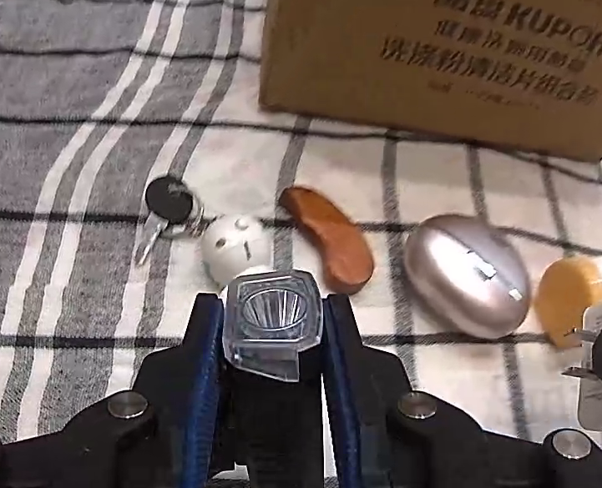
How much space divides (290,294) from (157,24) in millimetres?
247

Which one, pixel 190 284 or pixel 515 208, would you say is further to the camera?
pixel 515 208

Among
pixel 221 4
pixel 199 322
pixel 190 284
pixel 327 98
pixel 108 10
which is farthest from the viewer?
pixel 221 4

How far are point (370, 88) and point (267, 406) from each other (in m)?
0.19

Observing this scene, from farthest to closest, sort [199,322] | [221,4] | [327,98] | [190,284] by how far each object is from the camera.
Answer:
[221,4], [327,98], [190,284], [199,322]

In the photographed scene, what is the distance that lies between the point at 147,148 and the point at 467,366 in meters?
0.18

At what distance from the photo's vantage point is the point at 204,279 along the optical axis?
20.7cm

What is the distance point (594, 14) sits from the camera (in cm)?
20.1

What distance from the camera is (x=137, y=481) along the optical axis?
0.07m

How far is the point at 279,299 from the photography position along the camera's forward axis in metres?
0.11

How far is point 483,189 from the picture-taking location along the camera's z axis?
10.56 inches

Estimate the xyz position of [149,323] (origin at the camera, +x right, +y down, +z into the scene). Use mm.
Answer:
(-58, 32, 192)

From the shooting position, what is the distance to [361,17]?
0.21 metres

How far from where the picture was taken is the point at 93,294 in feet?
0.63

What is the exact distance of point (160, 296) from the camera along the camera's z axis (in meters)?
0.20

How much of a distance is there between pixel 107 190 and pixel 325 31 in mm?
123

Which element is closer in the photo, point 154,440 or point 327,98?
point 154,440

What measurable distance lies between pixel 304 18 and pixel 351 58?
1.25 inches

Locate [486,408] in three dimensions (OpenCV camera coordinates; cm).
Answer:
(7.8, 7.1, 20.0)

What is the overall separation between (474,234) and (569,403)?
94mm

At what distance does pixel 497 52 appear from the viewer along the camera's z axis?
0.23 meters

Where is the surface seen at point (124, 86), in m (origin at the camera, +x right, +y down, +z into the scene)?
(-0.095, -0.084, 0.255)

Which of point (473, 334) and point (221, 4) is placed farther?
point (221, 4)
